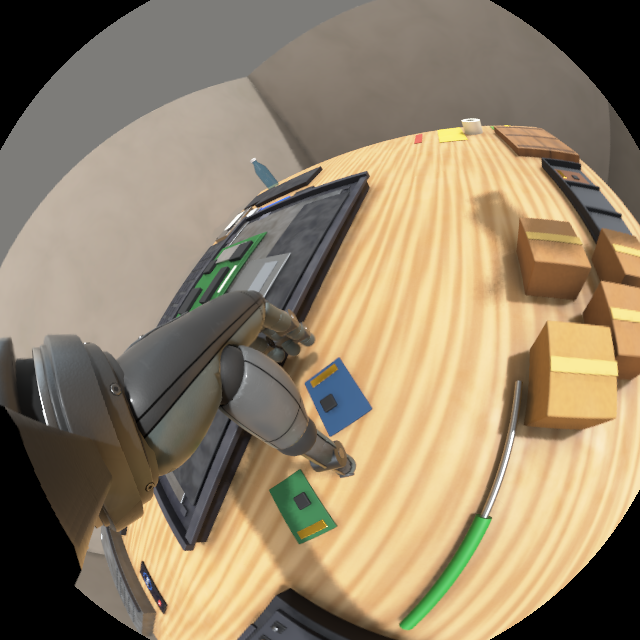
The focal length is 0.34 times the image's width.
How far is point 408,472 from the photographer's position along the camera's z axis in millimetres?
150

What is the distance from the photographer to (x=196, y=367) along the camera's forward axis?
0.064 m

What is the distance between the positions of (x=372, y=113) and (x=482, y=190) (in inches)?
59.91

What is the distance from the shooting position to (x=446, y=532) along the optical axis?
9.8 centimetres

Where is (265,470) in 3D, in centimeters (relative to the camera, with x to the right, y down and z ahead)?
(-6.7, 18.5, 21.8)

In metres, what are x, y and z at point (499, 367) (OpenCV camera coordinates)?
(0.170, 0.045, 0.154)

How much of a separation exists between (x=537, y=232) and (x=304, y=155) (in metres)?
2.055

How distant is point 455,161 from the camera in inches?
14.48

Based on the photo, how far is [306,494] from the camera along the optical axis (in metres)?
0.177

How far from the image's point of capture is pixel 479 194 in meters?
0.275

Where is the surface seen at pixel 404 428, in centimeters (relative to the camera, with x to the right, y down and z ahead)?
(7.9, 10.2, 17.6)

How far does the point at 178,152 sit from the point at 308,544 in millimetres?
1590

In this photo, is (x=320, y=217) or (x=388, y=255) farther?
(x=320, y=217)

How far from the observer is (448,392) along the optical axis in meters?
0.172

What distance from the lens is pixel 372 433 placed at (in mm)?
189

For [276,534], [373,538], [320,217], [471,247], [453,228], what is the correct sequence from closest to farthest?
[373,538] < [276,534] < [471,247] < [453,228] < [320,217]

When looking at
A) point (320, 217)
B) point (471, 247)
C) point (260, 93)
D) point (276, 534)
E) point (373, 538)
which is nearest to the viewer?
point (373, 538)

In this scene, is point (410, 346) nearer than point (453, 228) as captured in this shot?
Yes

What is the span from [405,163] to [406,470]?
26.78 inches

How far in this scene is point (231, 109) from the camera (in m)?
0.957

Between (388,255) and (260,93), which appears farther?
(260,93)

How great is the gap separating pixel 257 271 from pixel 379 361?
30.0cm

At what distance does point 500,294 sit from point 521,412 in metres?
0.131
